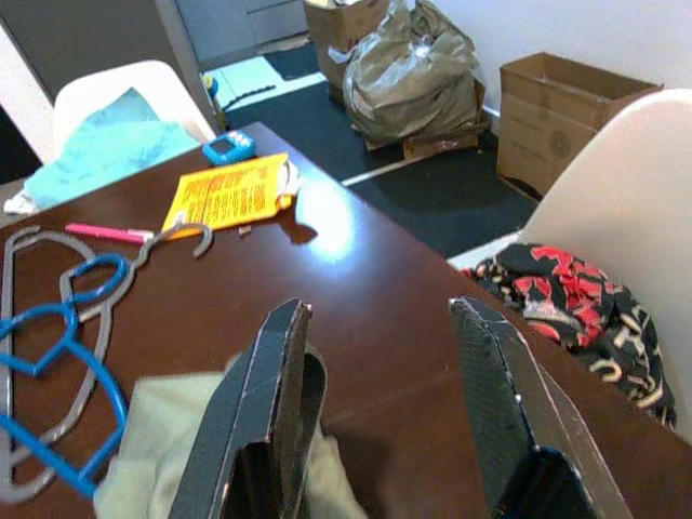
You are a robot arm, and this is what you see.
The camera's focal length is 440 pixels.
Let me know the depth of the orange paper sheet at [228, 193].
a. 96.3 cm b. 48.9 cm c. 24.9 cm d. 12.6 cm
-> b
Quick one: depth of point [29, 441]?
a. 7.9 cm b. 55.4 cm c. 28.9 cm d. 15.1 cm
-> c
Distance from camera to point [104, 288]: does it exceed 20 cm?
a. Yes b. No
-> a
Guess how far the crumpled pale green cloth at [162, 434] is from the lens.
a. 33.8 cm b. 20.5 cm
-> b
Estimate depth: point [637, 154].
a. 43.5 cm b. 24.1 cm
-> a
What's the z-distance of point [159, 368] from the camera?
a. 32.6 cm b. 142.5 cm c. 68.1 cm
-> a
